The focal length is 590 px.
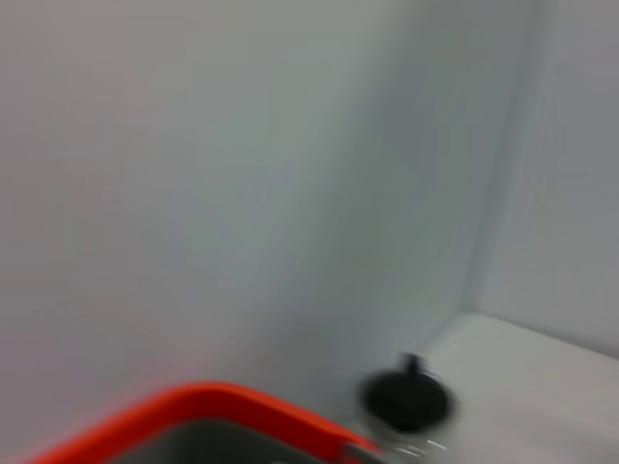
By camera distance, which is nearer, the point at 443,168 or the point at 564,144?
the point at 443,168

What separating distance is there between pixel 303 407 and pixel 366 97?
28.5 cm

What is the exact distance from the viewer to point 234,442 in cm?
39.4

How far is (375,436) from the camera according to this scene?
50.1 cm

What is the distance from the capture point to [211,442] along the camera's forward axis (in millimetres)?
398

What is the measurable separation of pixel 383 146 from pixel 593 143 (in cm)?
36.3

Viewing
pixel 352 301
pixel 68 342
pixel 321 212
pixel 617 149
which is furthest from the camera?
pixel 617 149

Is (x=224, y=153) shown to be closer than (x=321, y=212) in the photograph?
Yes

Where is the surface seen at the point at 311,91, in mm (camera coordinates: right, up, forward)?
(6, 99, 403)

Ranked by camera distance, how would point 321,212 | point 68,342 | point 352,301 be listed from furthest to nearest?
point 352,301, point 321,212, point 68,342

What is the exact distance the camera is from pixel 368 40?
0.436 m

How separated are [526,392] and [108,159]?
597 millimetres

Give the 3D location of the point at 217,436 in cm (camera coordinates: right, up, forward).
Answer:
(-5.7, -13.4, 39.7)

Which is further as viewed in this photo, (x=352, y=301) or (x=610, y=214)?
(x=610, y=214)

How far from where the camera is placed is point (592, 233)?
0.764 meters

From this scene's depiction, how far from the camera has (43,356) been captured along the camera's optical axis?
0.989 feet

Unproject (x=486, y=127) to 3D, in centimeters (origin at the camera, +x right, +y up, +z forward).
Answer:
(21.5, 12.8, 69.4)

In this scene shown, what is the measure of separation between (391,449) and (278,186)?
0.239 meters

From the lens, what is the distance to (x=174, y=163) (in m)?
0.326

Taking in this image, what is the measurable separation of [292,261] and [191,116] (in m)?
0.164

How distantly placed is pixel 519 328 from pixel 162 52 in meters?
0.702

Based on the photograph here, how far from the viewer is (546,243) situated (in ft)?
2.623

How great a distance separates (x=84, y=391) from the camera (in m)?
0.331
